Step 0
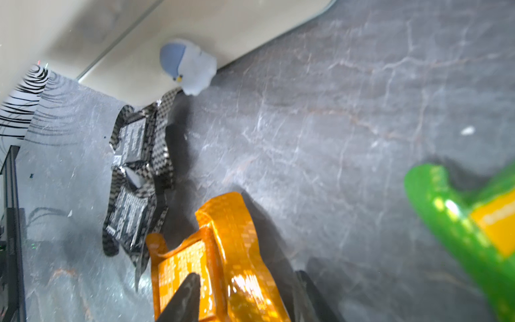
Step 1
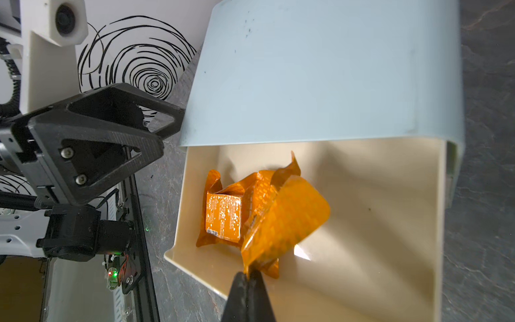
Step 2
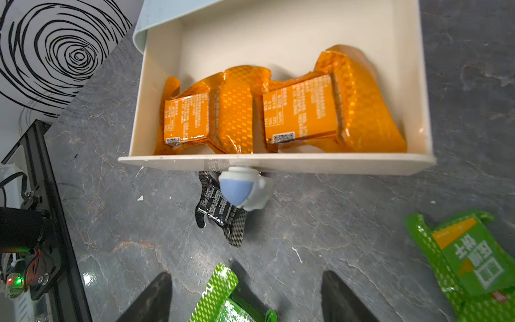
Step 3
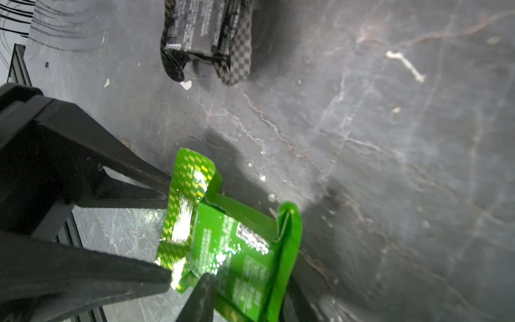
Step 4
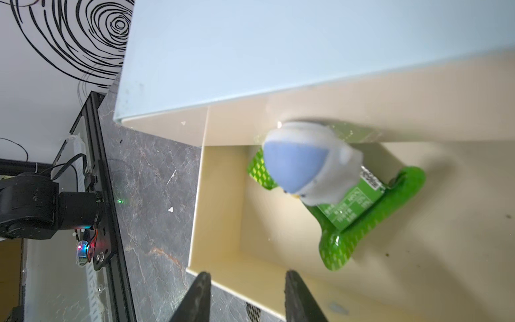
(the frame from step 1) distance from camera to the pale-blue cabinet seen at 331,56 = 10.8 centimeters
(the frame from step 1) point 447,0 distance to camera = 9.0 centimeters
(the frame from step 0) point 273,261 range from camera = 11.0 centimeters
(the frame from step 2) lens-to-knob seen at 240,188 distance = 11.6 centimeters
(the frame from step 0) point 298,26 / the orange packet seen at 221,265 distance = 12.5 centimeters
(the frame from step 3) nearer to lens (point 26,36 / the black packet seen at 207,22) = the black packet seen at 207,22
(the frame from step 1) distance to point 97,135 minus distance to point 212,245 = -4.5 centimeters
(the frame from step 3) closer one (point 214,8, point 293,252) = point 293,252
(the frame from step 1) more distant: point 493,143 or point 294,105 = point 493,143
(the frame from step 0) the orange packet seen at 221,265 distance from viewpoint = 10.8 centimeters
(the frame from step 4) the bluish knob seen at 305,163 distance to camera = 6.1 centimeters
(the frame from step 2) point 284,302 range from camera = 21.5 centimeters
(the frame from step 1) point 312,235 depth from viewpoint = 15.2 centimeters
